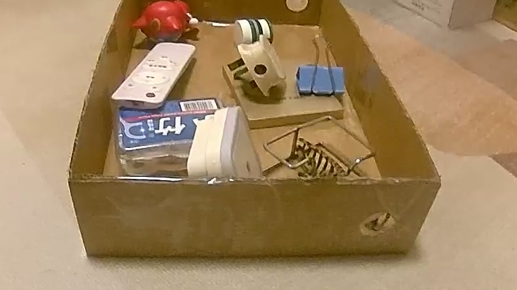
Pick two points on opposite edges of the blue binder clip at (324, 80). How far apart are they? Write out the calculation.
Actual span ≈ 4.3 cm
Edges: (296, 80), (344, 80)
Span in pixels = 344 − 296 = 48 px
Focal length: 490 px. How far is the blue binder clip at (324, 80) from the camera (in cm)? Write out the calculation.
Depth = focal length × actual span ÷ span in pixels = 490 × 4.3 ÷ 48 = 43.9 cm
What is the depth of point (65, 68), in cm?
45.5
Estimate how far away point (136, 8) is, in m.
0.489
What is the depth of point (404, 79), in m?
0.474
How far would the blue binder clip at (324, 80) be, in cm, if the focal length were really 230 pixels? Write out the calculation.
Depth = focal length × actual span ÷ span in pixels = 230 × 4.3 ÷ 48 = 20.6 cm
